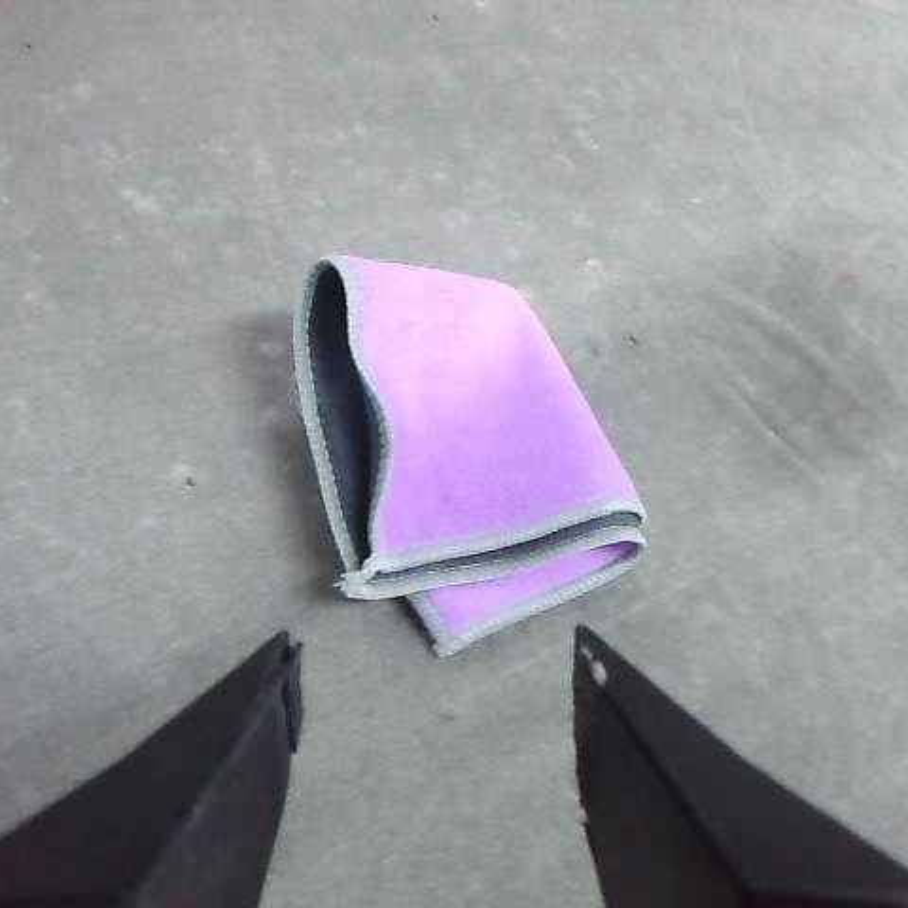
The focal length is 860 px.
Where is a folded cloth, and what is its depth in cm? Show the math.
Position in the image: (466, 445)
Opposite edges: (358, 257), (522, 619)
Size in pixels = sqrt((522 - 358)^2 + (619 - 257)^2) = 397 px
Physical size: about 14.8 cm
Depth = focal length * physical size / size in pixels = 860 * 14.8 / 397 = 32.1 cm
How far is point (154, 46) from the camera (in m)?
0.430
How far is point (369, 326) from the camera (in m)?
0.312
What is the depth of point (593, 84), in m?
0.517
